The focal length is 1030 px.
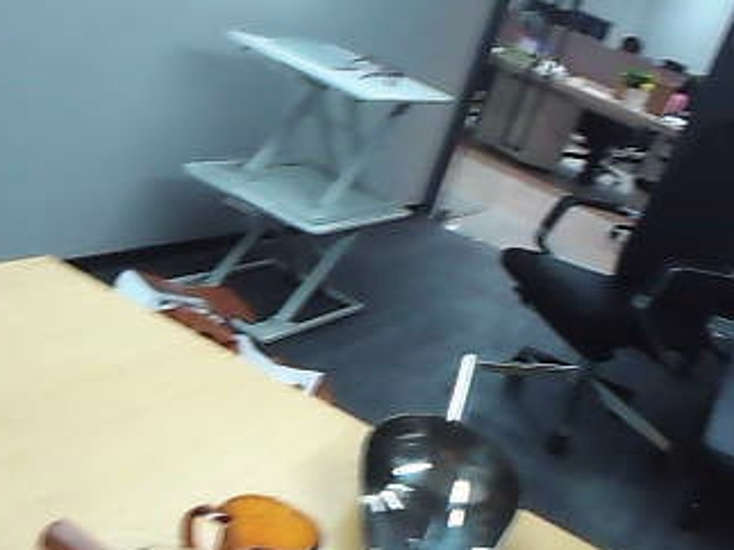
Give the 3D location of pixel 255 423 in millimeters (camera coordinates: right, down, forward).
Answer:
(-87, 116, 799)

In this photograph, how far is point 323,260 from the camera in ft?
10.286

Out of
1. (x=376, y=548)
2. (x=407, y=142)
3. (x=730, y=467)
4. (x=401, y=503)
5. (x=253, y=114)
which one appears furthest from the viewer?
(x=407, y=142)

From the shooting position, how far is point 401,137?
4441 mm

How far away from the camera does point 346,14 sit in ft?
11.678

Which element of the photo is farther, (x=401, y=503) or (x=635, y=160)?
(x=635, y=160)

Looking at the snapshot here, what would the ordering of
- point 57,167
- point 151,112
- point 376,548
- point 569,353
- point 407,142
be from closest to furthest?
point 376,548 < point 57,167 < point 151,112 < point 569,353 < point 407,142

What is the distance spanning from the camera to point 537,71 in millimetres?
5739

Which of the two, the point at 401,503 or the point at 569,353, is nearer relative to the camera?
the point at 401,503

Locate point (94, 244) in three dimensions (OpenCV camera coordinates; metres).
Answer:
(-0.751, -0.081, 2.890)

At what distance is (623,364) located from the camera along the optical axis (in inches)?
139.03

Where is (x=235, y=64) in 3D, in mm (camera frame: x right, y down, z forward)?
(-384, -610, 3118)

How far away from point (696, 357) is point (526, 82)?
3.206 meters

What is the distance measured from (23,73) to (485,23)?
269.3cm

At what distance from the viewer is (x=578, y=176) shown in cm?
607.4

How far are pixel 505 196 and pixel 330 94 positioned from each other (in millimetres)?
2773

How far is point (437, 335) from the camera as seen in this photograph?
3.361 meters

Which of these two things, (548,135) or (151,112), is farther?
(548,135)

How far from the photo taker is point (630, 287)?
2998 millimetres

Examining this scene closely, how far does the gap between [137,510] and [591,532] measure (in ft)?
6.292

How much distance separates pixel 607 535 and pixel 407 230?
237.6 cm

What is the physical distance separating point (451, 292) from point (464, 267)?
420 mm

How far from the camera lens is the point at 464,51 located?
4613 millimetres
